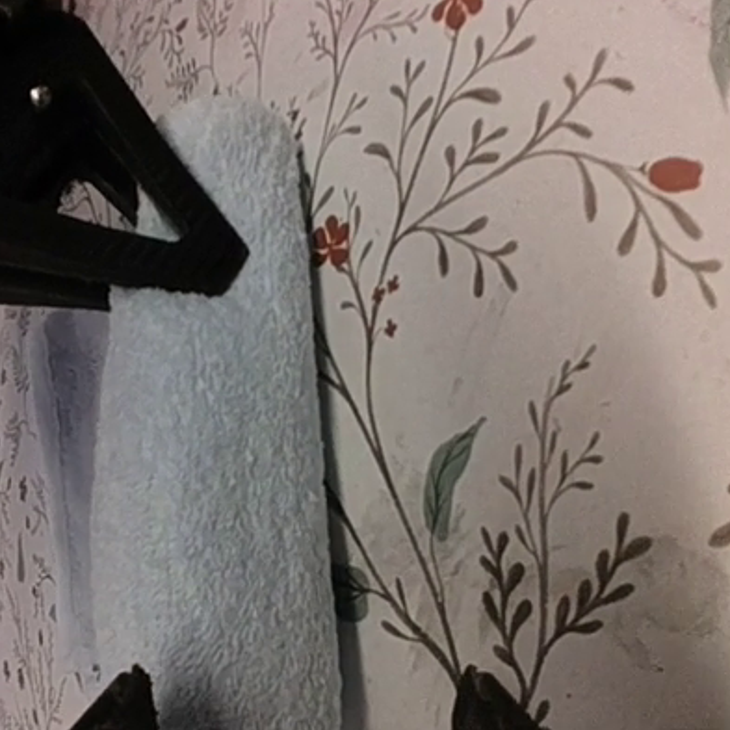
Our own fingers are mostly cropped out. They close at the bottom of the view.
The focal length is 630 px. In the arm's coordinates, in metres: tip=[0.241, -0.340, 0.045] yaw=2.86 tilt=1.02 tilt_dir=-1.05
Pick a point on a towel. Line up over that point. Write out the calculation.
Towel: at (207, 511)
Where the gripper would land: (458, 657)
Offset right in the picture ≈ -0.031 m
Offset up in the picture ≈ 0.032 m
Picture right, in the arm's axes = (cos(yaw), sin(yaw)) = (cos(2.86), sin(2.86)) = (-0.961, 0.278)
Picture up, in the arm's axes = (-sin(yaw), cos(yaw)) = (-0.278, -0.961)
Move = offset right × picture right + offset up × picture up = -0.031 × (-0.961, 0.278) + 0.032 × (-0.278, -0.961) = (0.021, -0.039) m
Target = tip + move = (0.241, -0.340) + (0.021, -0.039) = (0.262, -0.379) m
Length of the move = √(0.021² + (-0.039)²) = 0.044 m
Lined up before moving (within 0.02 m)? 0.044 ≥ 0.02, so no
